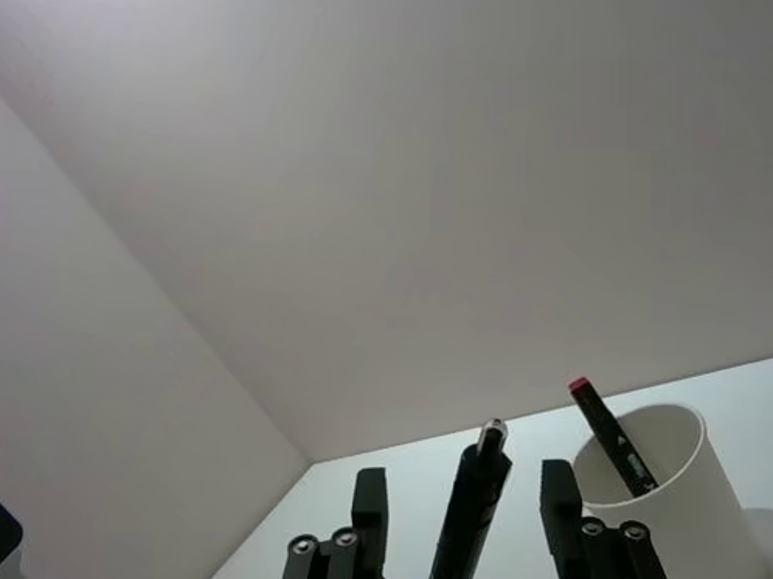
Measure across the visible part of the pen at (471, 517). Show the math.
Real span: about 1.2 cm
Opposite edges: (446, 510), (491, 523)
Apparent span = sqrt((491 - 446)^2 + (523 - 510)^2) = 47 px
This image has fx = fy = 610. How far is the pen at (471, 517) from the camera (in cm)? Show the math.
Distance = focal length * real span / apparent span = 610 * 1.2 / 47 = 15.6 cm
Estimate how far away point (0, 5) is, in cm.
77.5
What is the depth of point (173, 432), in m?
0.922
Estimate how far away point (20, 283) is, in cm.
84.0
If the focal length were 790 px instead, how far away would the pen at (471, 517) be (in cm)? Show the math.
Distance = focal length * real span / apparent span = 790 * 1.2 / 47 = 20.2 cm
